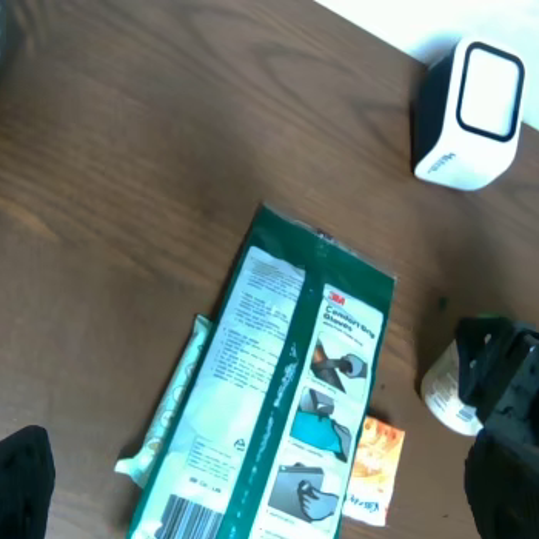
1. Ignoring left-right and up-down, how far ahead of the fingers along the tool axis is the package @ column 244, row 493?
about 16.0 cm
